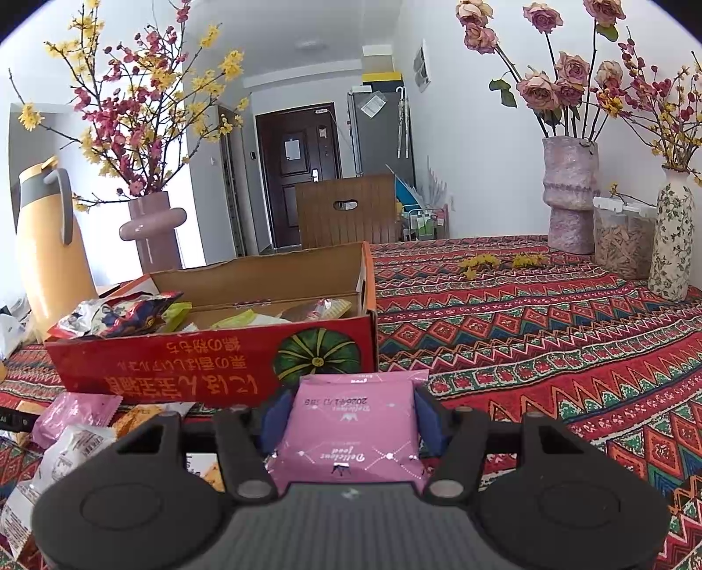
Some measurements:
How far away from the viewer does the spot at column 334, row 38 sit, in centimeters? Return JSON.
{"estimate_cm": 263}
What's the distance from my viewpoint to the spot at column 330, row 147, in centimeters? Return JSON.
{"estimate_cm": 428}
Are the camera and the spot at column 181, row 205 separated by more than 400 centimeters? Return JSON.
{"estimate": false}
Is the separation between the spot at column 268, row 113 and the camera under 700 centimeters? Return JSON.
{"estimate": true}
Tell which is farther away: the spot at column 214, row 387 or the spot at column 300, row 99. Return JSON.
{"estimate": "spot at column 300, row 99"}
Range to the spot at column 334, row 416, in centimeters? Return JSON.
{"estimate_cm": 12}
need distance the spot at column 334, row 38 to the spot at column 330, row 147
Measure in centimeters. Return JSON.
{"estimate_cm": 176}
